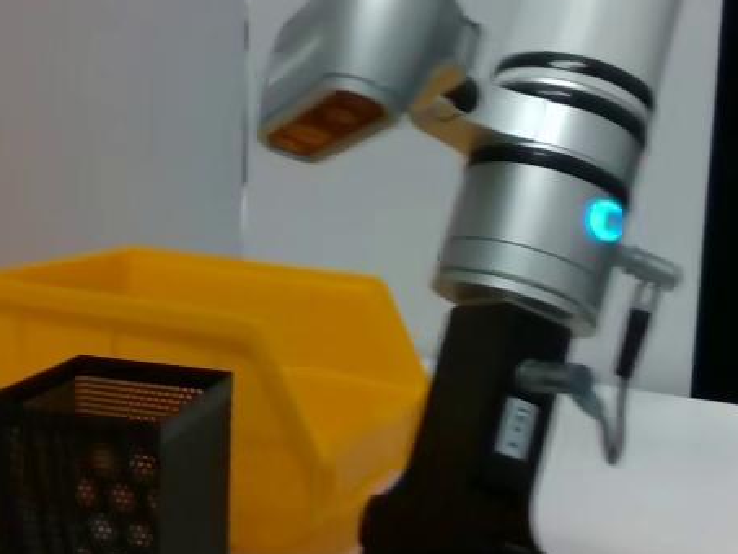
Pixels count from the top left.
Measured from the camera, the farther of the surface at (67, 26) and the surface at (403, 357) is the surface at (67, 26).
The depth of the surface at (380, 429) is 511mm.
The estimated distance from the surface at (67, 26) to the surface at (403, 357) is 324mm.
From where the picture was taken, the surface at (349, 334) is about 579mm away.
